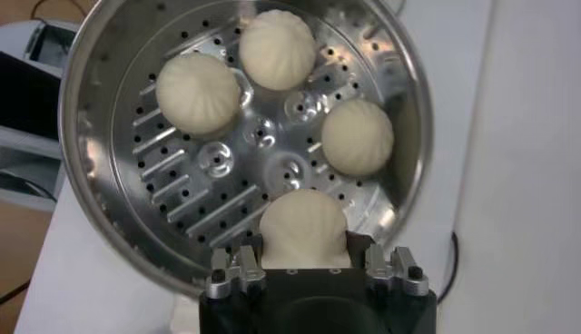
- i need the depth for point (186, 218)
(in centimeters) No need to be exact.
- 29 centimeters.
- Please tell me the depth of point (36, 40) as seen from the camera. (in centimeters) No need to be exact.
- Somewhere near 89 centimeters.
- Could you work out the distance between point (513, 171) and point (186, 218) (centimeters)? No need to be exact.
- Roughly 54 centimeters in a straight line.
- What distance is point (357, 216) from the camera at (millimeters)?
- About 308 millimeters.
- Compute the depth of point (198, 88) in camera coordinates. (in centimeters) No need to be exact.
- Somewhere near 25 centimeters.
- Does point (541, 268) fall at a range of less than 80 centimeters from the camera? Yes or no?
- Yes.
